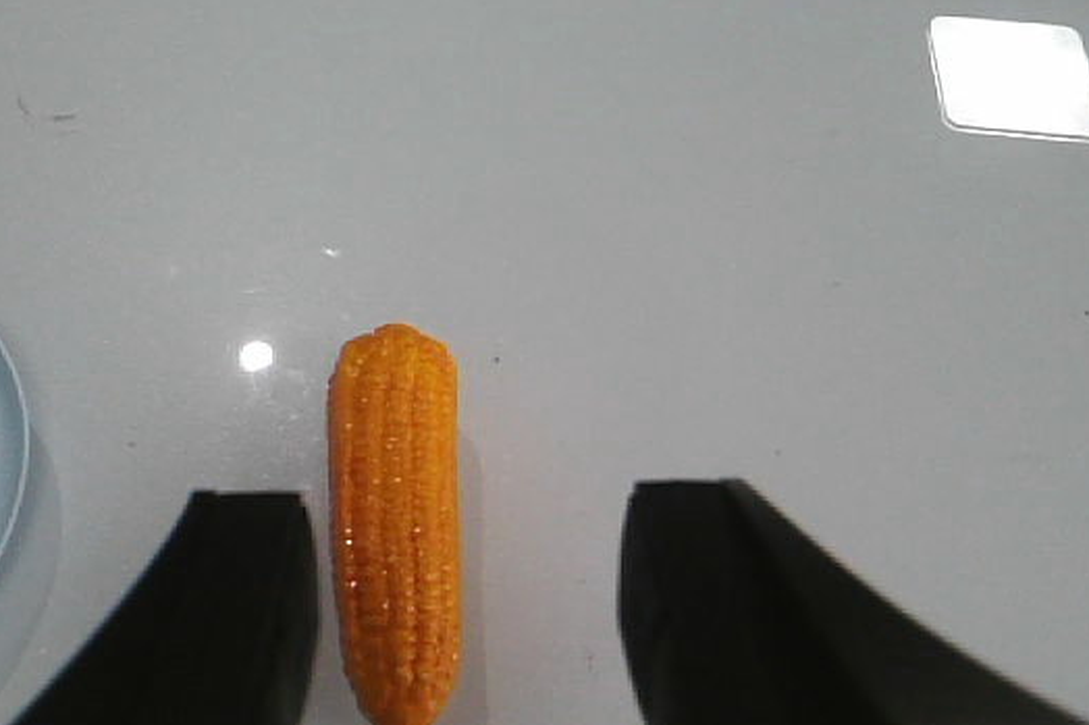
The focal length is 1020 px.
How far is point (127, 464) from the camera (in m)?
0.376
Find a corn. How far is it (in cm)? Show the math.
Location: (395, 379)
Endpoints: (331, 537), (457, 534)
Apparent span = sqrt((457 - 331)^2 + (537 - 534)^2) = 126 px
Physical span ≈ 4.0 cm
Distance from the camera = focal length * physical span / apparent span = 1020 * 4.0 / 126 = 32.4 cm
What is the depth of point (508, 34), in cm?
50.8
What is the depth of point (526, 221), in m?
0.441
